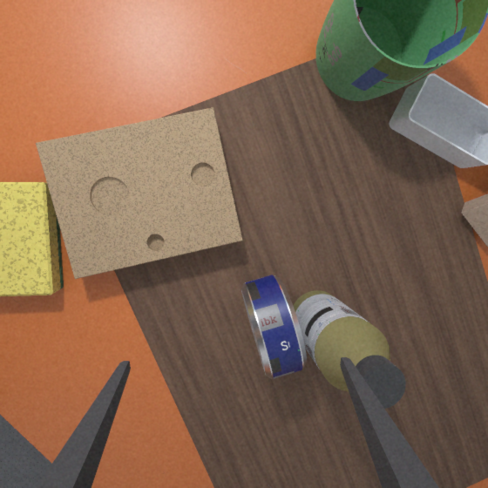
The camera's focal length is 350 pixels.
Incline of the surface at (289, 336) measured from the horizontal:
5 deg
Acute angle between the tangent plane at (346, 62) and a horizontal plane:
88 deg
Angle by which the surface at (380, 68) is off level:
89 deg
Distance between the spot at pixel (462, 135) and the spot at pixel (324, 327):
24 centimeters
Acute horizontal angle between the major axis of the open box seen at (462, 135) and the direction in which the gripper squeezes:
27 deg
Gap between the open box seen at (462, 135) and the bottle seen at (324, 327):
17 centimeters
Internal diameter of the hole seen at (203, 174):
2 centimeters
